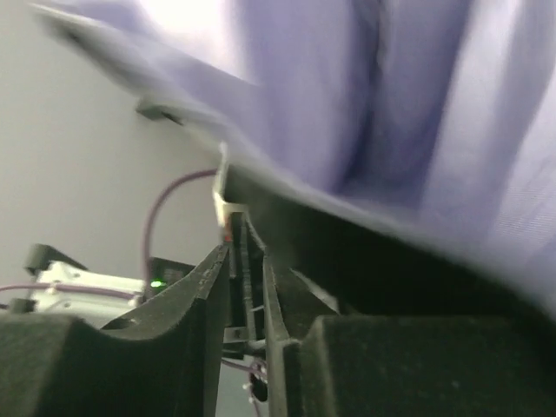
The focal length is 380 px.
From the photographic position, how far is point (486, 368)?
3.4cm

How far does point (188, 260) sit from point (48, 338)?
2.922 feet

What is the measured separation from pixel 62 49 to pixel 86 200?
0.303 m

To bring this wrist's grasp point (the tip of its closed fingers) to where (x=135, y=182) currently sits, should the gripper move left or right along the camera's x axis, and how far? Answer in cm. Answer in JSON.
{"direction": "left", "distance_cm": 30.2}

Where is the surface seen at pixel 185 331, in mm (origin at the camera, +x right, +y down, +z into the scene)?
(-17, 23, 70)

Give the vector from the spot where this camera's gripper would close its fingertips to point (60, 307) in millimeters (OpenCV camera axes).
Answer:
(-227, 92, 253)

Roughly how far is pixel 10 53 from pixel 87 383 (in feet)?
2.805

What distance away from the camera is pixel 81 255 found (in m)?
0.766

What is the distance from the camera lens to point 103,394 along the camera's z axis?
37 millimetres

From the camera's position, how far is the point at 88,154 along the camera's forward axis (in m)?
0.757

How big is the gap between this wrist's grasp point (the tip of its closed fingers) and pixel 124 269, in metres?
0.751

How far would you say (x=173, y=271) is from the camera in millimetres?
336

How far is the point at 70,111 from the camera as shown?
73.4 centimetres

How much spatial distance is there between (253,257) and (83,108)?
0.654m

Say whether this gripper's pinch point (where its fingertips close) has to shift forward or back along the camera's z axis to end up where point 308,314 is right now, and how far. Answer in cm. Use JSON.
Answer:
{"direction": "back", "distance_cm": 6.4}

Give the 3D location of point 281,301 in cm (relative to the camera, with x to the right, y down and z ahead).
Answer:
(0.1, 2.2, 9.1)

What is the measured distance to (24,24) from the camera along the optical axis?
68.0 centimetres

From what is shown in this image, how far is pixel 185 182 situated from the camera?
2.872 ft

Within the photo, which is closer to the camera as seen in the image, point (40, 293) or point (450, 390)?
point (450, 390)

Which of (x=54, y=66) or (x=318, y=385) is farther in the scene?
(x=54, y=66)

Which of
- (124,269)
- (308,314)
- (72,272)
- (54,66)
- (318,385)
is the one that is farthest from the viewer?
(124,269)

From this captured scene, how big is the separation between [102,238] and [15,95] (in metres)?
0.322

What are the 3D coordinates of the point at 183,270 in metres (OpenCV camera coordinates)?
(-0.086, 0.057, 0.341)

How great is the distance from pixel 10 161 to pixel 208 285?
2.530 ft

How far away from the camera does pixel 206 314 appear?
8.5cm

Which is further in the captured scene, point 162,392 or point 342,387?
point 162,392

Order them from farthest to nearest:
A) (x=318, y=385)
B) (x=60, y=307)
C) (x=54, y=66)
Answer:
(x=54, y=66) > (x=60, y=307) > (x=318, y=385)
